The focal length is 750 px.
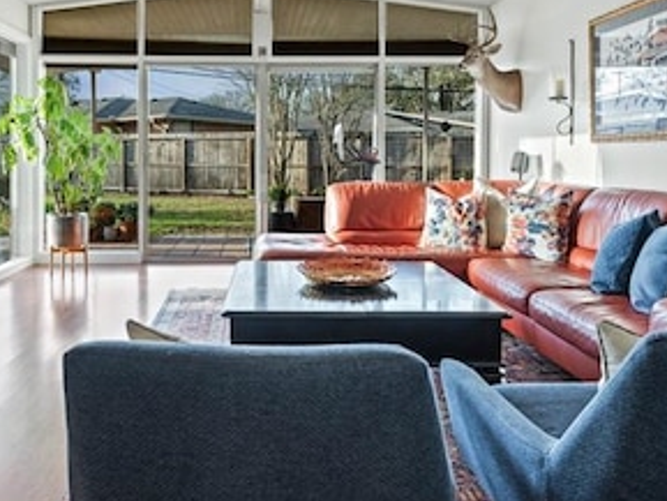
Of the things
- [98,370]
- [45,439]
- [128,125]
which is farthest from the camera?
[128,125]

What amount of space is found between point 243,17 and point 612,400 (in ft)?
22.1

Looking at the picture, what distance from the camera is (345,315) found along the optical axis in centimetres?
296

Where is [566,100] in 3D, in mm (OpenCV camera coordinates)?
(1719, -1134, 5662)

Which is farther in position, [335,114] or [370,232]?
[335,114]

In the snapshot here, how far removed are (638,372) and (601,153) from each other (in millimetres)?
4334

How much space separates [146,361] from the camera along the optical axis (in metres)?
1.17

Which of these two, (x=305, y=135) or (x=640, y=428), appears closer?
(x=640, y=428)

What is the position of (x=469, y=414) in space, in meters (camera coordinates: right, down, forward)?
(0.31, 0.37, 1.83)

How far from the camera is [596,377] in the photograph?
3350 millimetres

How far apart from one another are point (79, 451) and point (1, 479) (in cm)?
157

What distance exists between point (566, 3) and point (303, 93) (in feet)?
9.20

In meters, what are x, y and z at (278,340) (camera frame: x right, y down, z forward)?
(-0.23, 0.35, 3.07)

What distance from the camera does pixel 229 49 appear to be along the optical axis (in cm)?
740

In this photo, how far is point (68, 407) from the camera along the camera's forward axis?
48.0 inches

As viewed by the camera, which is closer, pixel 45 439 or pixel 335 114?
pixel 45 439

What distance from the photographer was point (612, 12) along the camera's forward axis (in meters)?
4.93

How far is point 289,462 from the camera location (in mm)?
1231

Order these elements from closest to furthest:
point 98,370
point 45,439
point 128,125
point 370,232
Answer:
point 98,370 < point 45,439 < point 370,232 < point 128,125

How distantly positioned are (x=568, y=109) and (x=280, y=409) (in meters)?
5.06

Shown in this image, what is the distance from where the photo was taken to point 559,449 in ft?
4.80

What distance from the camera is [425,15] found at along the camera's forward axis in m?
7.46

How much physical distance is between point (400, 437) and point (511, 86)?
5.73m
